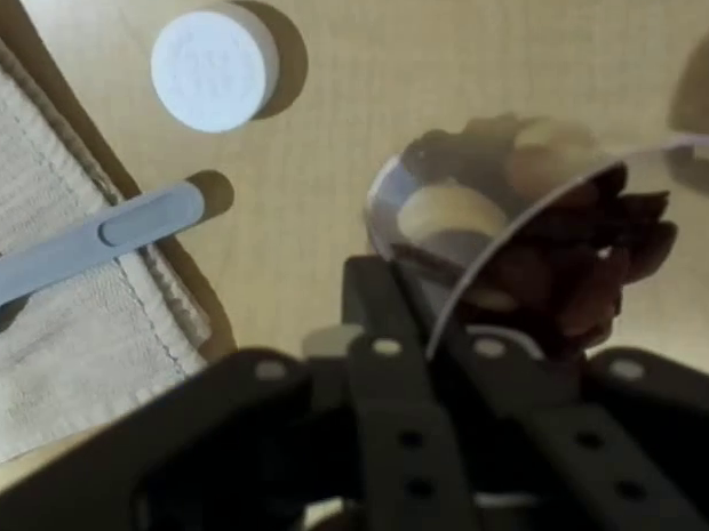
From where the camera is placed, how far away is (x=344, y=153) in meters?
0.313

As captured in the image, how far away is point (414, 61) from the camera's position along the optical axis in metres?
0.293

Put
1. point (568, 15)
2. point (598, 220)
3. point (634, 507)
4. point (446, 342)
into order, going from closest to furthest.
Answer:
point (634, 507) → point (446, 342) → point (598, 220) → point (568, 15)

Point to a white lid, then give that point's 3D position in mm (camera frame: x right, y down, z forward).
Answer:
(214,71), at (-49, -68, 288)

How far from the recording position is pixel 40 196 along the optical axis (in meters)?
0.328

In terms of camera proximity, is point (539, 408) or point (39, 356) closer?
point (539, 408)

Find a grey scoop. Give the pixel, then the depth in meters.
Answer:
[56,255], 0.330 meters

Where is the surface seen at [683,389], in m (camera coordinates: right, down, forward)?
(0.045, 0.017, 0.123)

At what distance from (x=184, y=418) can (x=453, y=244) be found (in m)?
0.070

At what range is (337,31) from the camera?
11.53 inches

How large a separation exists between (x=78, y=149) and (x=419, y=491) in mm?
266

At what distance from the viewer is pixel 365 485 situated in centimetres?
9.2

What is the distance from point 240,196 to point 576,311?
0.186m

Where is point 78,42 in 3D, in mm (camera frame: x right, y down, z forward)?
(-107, -87, 312)

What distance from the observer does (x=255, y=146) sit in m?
0.319

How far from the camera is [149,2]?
0.301 metres

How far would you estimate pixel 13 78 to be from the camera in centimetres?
30.9

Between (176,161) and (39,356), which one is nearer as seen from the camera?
(176,161)

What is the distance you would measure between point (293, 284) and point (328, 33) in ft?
0.340
